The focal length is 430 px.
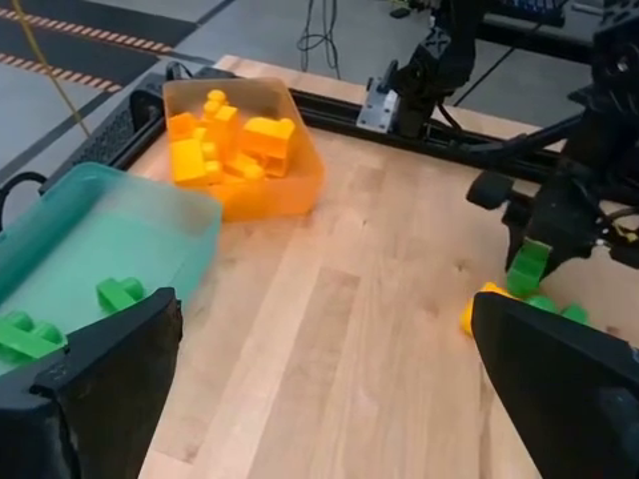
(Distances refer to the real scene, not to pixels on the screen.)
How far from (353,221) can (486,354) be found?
0.48 m

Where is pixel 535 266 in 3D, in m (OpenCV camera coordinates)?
(0.226, 0.029, 0.468)

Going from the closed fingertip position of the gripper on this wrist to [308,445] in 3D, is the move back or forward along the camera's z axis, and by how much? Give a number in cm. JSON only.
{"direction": "forward", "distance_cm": 26.1}

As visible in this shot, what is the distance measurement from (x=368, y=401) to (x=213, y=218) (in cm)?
24.9

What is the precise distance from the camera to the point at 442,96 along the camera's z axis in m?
0.65

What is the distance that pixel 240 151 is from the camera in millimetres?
591

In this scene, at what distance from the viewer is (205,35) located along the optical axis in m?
2.84

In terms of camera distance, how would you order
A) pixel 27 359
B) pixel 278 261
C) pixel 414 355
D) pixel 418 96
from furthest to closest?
pixel 418 96
pixel 278 261
pixel 414 355
pixel 27 359

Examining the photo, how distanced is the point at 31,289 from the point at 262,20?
3135mm

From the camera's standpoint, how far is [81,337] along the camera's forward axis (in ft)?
0.24

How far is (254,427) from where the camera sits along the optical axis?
1.224ft

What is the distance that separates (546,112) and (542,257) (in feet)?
7.94

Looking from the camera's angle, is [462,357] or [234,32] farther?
[234,32]

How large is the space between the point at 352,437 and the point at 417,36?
3322 mm

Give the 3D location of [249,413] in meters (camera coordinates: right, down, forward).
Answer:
(-0.063, 0.156, 0.382)

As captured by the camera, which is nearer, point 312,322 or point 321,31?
point 312,322

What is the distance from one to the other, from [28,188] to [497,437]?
68.52 inches

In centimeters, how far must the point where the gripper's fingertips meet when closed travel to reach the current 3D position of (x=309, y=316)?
36.0

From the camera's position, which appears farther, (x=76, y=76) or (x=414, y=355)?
(x=76, y=76)

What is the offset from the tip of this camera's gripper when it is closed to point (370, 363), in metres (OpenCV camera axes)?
(0.049, 0.105, 0.326)

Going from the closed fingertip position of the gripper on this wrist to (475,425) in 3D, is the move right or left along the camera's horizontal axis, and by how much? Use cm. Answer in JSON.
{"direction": "right", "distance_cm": 14.2}

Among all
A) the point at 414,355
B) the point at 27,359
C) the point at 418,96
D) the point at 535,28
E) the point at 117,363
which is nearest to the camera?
the point at 117,363

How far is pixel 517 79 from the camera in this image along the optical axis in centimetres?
277.2

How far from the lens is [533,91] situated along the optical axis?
2.68m

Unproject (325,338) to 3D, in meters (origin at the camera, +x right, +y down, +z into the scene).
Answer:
(0.005, 0.103, 0.447)

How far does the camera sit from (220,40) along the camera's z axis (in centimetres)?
280.3

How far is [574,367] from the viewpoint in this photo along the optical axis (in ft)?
0.25
